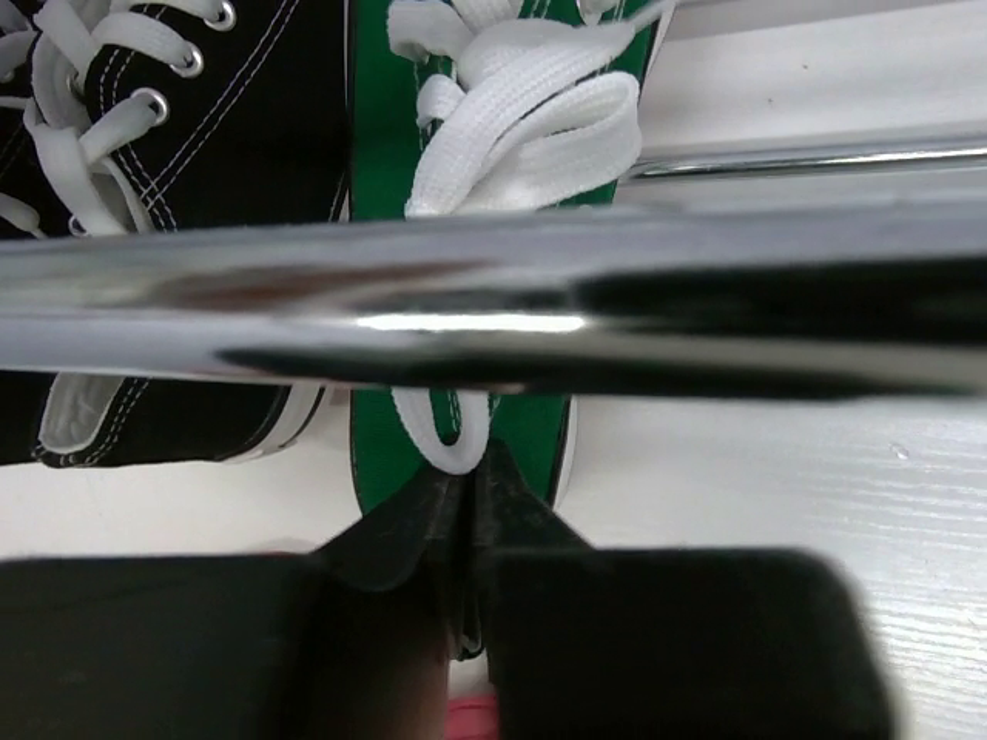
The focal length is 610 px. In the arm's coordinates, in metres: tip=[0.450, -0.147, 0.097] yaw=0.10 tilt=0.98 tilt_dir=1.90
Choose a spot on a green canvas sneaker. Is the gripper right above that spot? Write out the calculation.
Green canvas sneaker: at (517, 108)
Going straight down, the gripper lands at: (550, 432)
Offset right in the image ≈ 0.025 m (measured in the arm's xy plane; from this camera angle, the point appears left of the landing spot)
Offset up in the image ≈ 0.060 m
Image right, in the arm's axes = (cos(yaw), sin(yaw)) = (cos(0.10), sin(0.10)) = (0.995, 0.100)
Image up, in the arm's axes = (-sin(yaw), cos(yaw)) = (-0.100, 0.995)
Move = offset right * image right + offset up * image up = 0.025 * (0.995, 0.100) + 0.060 * (-0.100, 0.995) = (0.019, 0.062) m
New position = tip + move = (0.450, -0.147) + (0.019, 0.062) = (0.469, -0.085) m
Length of the move = sqrt(0.019^2 + 0.062^2) = 0.065 m
Lined up (within 0.02 m)? 0.065 >= 0.02, so no
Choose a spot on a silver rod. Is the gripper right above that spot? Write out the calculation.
Silver rod: at (648, 293)
Going straight down, the gripper lands at: (550, 432)
Offset right in the image ≈ 0.049 m
Offset up in the image ≈ 0.018 m
Image right, in the arm's axes = (cos(yaw), sin(yaw)) = (cos(0.10), sin(0.10)) = (0.995, 0.100)
Image up, in the arm's axes = (-sin(yaw), cos(yaw)) = (-0.100, 0.995)
Move = offset right * image right + offset up * image up = 0.049 * (0.995, 0.100) + 0.018 * (-0.100, 0.995) = (0.047, 0.023) m
New position = tip + move = (0.450, -0.147) + (0.047, 0.023) = (0.497, -0.124) m
Length of the move = sqrt(0.047^2 + 0.023^2) = 0.052 m
Lined up (within 0.02 m)? 0.052 >= 0.02, so no
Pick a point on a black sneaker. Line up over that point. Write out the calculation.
Black sneaker: at (170, 170)
Going straight down, the gripper lands at: (550, 432)
Offset right in the image ≈ -0.081 m
Offset up in the image ≈ 0.074 m
Image right, in the arm's axes = (cos(yaw), sin(yaw)) = (cos(0.10), sin(0.10)) = (0.995, 0.100)
Image up, in the arm's axes = (-sin(yaw), cos(yaw)) = (-0.100, 0.995)
Move = offset right * image right + offset up * image up = -0.081 * (0.995, 0.100) + 0.074 * (-0.100, 0.995) = (-0.088, 0.066) m
New position = tip + move = (0.450, -0.147) + (-0.088, 0.066) = (0.362, -0.081) m
Length of the move = sqrt((-0.088)^2 + 0.066^2) = 0.110 m
Lined up before the move (within 0.02 m)? 0.110 >= 0.02, so no
